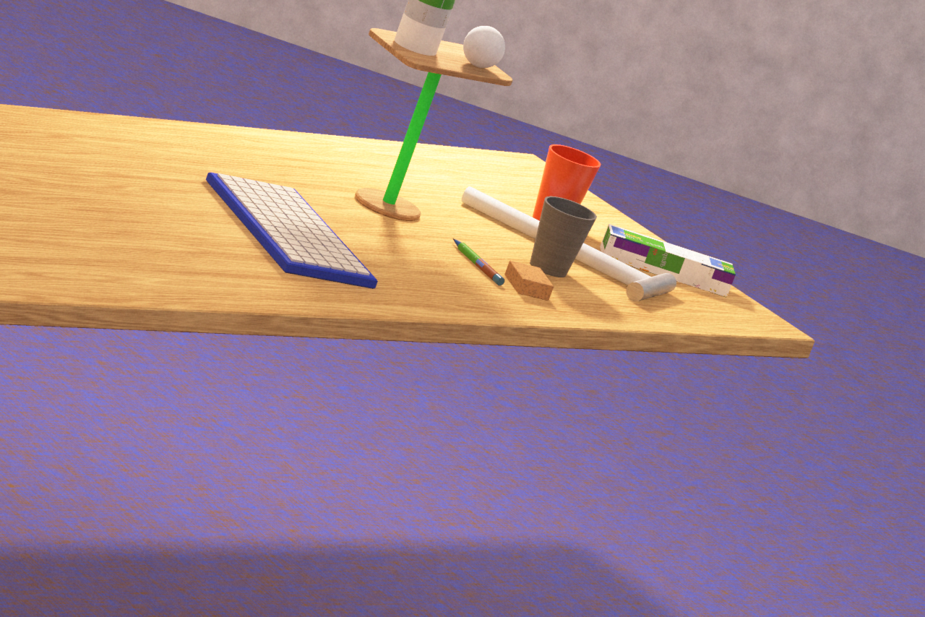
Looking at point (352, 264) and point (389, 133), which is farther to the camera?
point (389, 133)

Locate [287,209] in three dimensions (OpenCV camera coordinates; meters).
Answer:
(-0.228, -0.130, 4.731)

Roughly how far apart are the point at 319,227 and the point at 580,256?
0.470 metres

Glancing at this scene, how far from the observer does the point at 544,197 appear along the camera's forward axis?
5129 mm

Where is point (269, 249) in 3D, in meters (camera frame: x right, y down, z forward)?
(-0.244, -0.074, 4.579)

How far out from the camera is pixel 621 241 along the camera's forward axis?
5.081 m

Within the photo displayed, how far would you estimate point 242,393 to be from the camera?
5.914 metres

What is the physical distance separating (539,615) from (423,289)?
3.096 ft

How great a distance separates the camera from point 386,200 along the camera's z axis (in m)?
4.945

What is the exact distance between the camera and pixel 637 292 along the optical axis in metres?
4.935

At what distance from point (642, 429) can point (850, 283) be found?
60.01 inches

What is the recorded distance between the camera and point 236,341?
20.145 feet

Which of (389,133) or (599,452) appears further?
(389,133)

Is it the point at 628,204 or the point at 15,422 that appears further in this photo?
the point at 628,204

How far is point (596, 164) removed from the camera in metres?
5.144

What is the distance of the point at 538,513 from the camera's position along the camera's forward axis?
19.241ft

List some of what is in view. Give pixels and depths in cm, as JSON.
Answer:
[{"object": "marker", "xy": [480, 262], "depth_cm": 483.0}, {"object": "hammer", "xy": [586, 254], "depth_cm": 501.2}]

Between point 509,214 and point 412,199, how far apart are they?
14.0 centimetres
